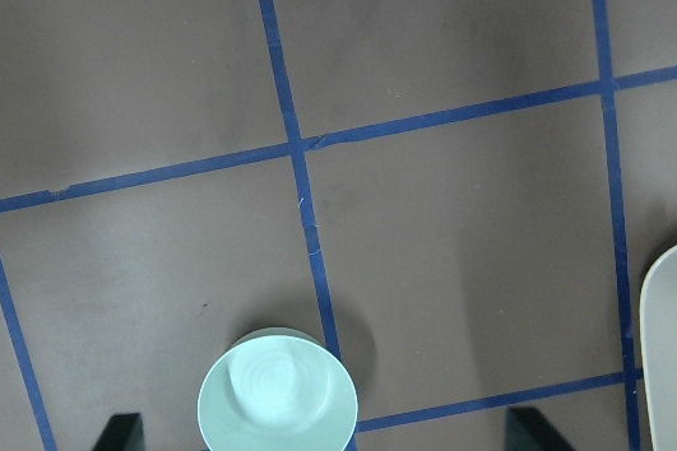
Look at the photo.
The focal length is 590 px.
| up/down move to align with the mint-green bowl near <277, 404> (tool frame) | down 13 cm |
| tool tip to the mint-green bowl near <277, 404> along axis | 31 cm |
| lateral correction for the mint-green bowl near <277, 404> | left |
